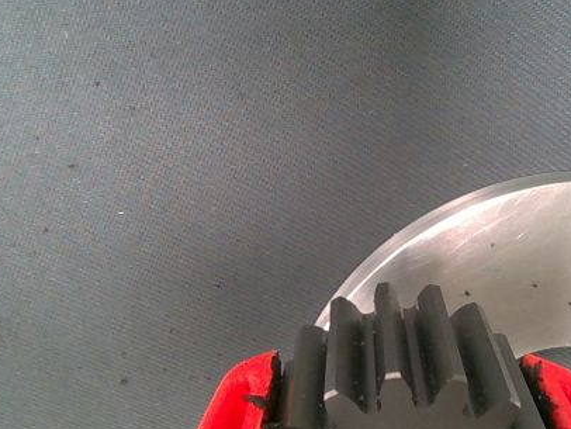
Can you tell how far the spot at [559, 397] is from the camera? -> 7.4 centimetres.
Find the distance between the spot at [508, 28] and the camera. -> The spot at [508, 28] sits about 11.9 centimetres away.
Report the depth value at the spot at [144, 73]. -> It's 12.1 centimetres away.
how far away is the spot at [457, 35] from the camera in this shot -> Maybe 11.9 centimetres.
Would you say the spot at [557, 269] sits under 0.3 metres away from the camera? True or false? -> True.
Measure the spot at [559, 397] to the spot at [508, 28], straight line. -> Around 8.2 centimetres, point to point.
